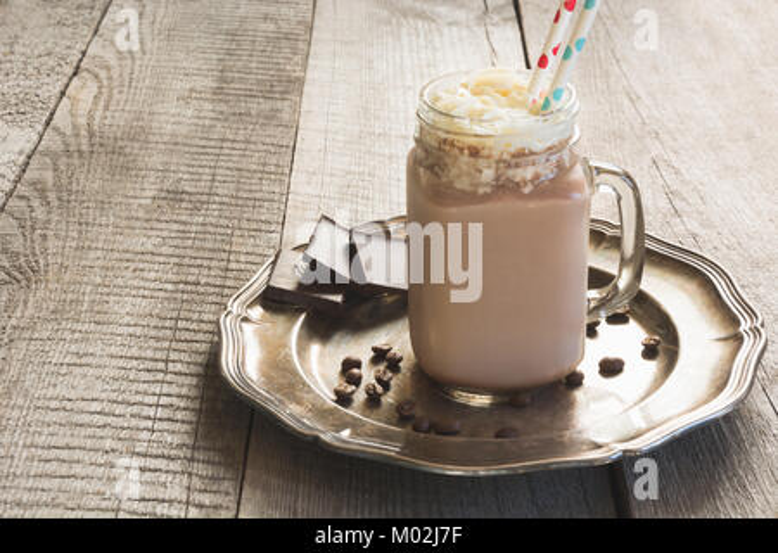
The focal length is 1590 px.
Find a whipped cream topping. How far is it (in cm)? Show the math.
Position in the image: (490, 133)
Edges: (417, 130), (574, 139)
Size in pixels = sqrt((574 - 417)^2 + (139 - 130)^2) = 157 px
Physical size: about 6.5 cm
Distance = focal length * physical size / size in pixels = 1590 * 6.5 / 157 = 65.8 cm
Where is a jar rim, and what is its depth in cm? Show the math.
Position in the image: (529, 118)
Edges: (419, 106), (578, 109)
Size in pixels = sqrt((578 - 419)^2 + (109 - 106)^2) = 159 px
Physical size: about 6.6 cm
Distance = focal length * physical size / size in pixels = 1590 * 6.6 / 159 = 66.0 cm
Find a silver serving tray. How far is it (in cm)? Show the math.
Position in the image: (552, 419)
Edges: (235, 387), (759, 356)
Size in pixels = sqrt((759 - 235)^2 + (387 - 356)^2) = 525 px
Physical size: about 22.8 cm
Distance = focal length * physical size / size in pixels = 1590 * 22.8 / 525 = 69.1 cm
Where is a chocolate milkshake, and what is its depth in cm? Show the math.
Position in the image: (514, 225)
Edges: (490, 69), (507, 391)
Size in pixels = sqrt((507 - 490)^2 + (391 - 69)^2) = 322 px
Physical size: about 13.5 cm
Distance = focal length * physical size / size in pixels = 1590 * 13.5 / 322 = 66.7 cm
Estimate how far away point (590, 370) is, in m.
0.706
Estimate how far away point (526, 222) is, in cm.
65.9
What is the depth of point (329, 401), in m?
0.675
